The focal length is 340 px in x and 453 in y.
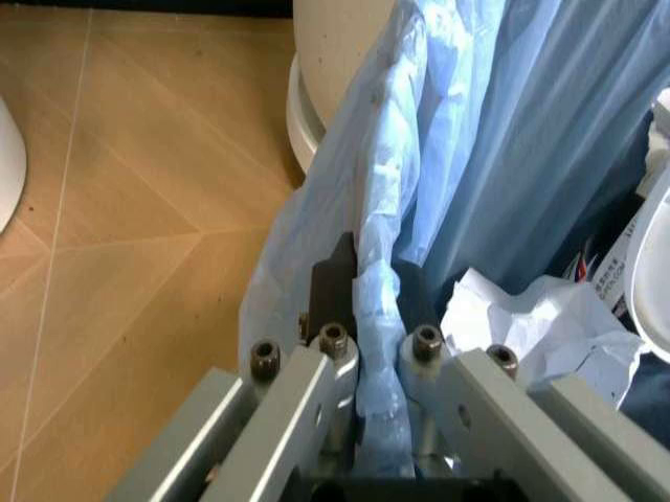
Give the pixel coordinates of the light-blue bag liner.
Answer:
[377, 315]

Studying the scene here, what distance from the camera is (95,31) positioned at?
64.6 centimetres

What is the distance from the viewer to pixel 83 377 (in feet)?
1.308

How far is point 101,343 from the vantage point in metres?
0.418

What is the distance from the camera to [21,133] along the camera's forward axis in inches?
20.39

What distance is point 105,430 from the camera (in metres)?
0.381

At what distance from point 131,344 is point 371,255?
0.422 metres

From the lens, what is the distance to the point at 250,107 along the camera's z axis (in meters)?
0.644

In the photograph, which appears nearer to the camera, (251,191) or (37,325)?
(37,325)

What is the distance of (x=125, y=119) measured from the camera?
57.1cm

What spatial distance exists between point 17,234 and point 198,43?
1.354ft

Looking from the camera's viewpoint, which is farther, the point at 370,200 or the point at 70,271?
the point at 70,271

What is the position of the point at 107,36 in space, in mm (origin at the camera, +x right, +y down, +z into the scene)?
(-432, -311, 647)

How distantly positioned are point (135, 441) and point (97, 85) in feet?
1.555

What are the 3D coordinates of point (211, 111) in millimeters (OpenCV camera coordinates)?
(-219, -193, 620)

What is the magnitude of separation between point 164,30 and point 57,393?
54.9 centimetres

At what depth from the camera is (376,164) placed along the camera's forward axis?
0.378ft

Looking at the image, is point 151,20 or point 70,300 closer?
point 70,300
